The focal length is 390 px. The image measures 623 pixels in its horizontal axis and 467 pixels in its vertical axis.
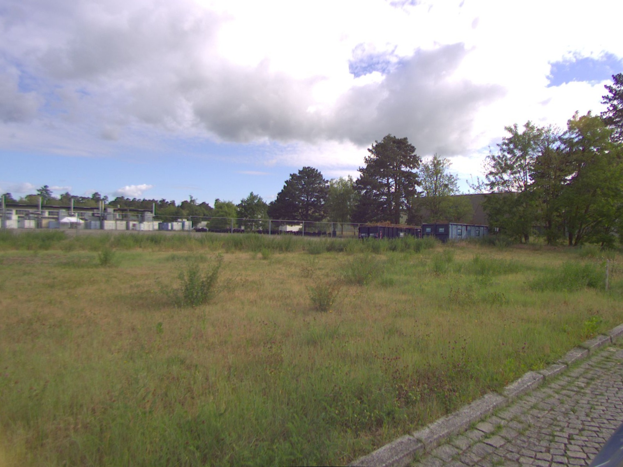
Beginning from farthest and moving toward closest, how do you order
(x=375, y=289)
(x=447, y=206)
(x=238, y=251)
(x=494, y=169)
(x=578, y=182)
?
(x=447, y=206) > (x=494, y=169) > (x=578, y=182) > (x=238, y=251) > (x=375, y=289)

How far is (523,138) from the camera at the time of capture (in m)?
30.1

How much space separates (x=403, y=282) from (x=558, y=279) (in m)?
3.69

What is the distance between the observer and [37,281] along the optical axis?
9.65 metres

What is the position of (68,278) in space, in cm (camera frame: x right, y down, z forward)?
(-623, 112, 1020)

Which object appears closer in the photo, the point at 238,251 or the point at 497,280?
the point at 497,280

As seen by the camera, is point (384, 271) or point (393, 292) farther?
point (384, 271)

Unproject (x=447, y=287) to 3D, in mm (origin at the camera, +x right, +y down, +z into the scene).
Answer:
(3208, 1209, 8988)

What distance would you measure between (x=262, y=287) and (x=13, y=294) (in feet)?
15.9

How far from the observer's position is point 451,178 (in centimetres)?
6412

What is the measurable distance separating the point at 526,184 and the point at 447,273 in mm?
21707

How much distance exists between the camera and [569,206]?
85.7 ft

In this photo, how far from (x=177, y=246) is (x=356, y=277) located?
13486 millimetres

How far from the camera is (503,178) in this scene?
3270 centimetres

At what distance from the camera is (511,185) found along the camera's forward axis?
3004 cm

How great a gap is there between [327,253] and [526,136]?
22084 mm

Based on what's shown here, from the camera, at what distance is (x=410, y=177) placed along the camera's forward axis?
226 ft

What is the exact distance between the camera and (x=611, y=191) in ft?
90.7

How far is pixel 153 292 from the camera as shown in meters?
8.29

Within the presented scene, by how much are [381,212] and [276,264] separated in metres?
56.1

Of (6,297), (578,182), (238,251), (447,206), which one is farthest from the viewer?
(447,206)

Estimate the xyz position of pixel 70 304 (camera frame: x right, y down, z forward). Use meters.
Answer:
(-4.11, 1.17, 6.79)

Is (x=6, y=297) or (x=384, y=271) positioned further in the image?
(x=384, y=271)
